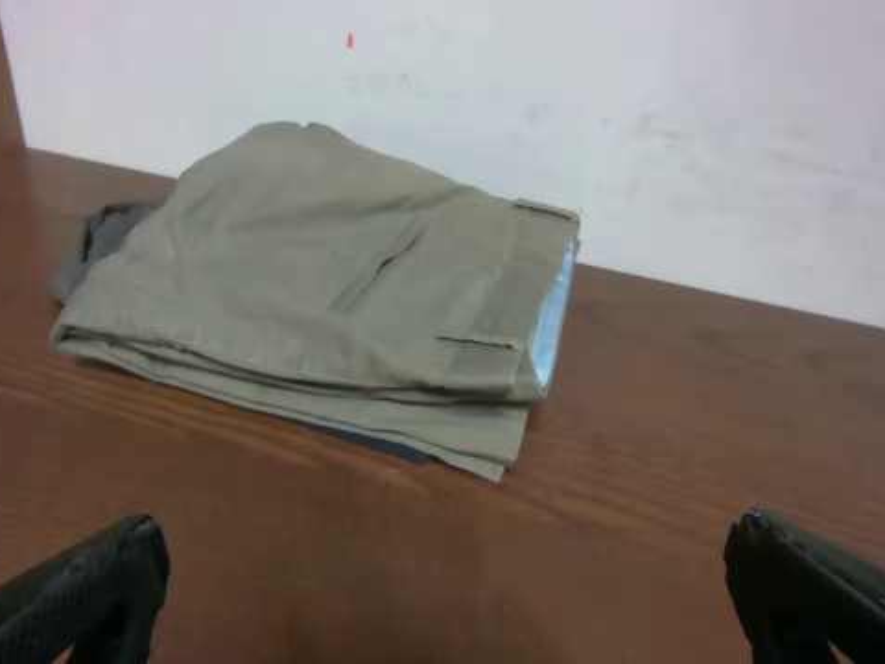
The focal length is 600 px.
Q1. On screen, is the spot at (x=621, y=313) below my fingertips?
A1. No.

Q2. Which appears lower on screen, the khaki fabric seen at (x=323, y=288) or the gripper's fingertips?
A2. The gripper's fingertips are lower in the image.

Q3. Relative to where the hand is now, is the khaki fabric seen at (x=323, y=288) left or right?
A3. I'd say left.

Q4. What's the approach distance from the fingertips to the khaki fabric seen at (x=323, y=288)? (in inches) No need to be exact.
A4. Around 11 inches to go.

